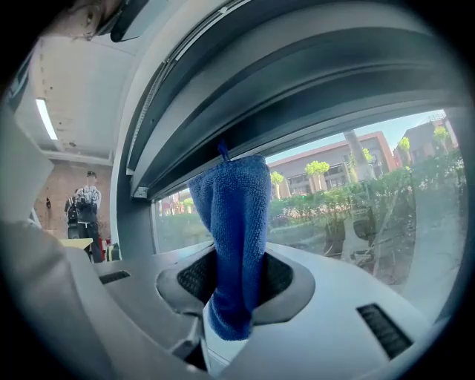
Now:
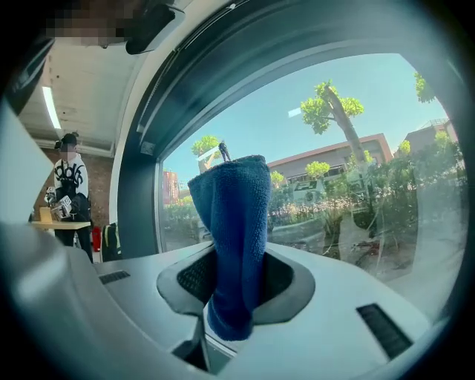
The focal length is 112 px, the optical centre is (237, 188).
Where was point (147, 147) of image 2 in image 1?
[140, 190]
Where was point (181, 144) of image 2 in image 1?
[176, 195]
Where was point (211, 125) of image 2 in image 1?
hidden
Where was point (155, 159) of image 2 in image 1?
[150, 201]
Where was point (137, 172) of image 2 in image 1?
[135, 219]
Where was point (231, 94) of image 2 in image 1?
hidden
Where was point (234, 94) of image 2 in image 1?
hidden
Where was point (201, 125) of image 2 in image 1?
hidden
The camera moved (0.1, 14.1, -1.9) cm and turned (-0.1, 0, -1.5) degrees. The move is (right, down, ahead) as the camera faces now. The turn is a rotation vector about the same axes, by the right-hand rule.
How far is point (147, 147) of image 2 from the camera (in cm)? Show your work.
Same point in image 1: (140, 190)
Lens distortion: too large to triangulate
Estimated depth ≈ 30.8 cm
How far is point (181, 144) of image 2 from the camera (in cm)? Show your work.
Same point in image 1: (176, 195)
Lens distortion: too large to triangulate
Estimated depth ≈ 29.2 cm
